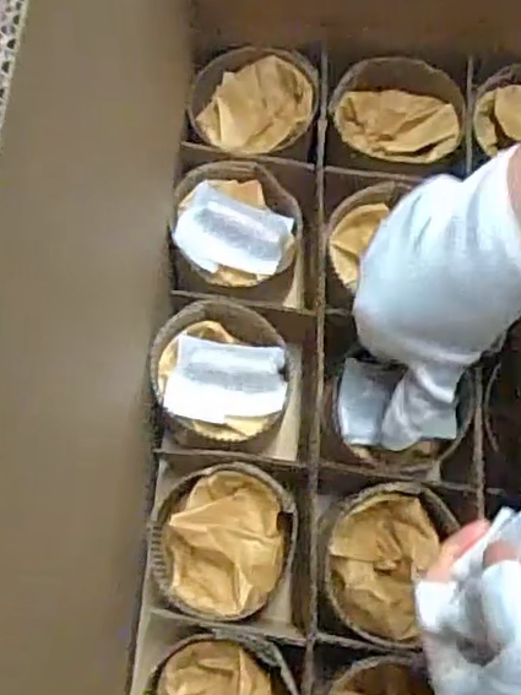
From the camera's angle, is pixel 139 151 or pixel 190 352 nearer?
pixel 190 352

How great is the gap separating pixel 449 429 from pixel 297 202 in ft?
0.572

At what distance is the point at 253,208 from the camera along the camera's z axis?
492 millimetres

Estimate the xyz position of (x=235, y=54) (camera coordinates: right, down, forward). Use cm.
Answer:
(-1.7, -20.3, 53.3)

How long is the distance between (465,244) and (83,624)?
0.347 metres

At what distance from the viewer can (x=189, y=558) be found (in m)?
0.434

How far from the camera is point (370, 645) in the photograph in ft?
1.318

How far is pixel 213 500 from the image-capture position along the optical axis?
435mm

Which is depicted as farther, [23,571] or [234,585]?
[23,571]

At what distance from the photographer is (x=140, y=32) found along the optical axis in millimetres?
476

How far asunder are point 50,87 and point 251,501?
0.943ft

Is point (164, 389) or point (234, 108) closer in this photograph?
point (164, 389)

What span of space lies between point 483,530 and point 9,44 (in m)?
0.265

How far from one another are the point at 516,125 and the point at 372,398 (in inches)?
8.86

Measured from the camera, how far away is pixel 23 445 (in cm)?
50.0

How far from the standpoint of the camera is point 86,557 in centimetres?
50.6

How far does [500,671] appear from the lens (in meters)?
0.267

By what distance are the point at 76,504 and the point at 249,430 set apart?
0.148 meters

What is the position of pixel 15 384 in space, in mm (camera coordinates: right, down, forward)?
(-165, 25, 498)

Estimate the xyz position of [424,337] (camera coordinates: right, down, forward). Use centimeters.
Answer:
(7.9, -0.5, 36.7)

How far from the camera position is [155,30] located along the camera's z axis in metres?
0.479
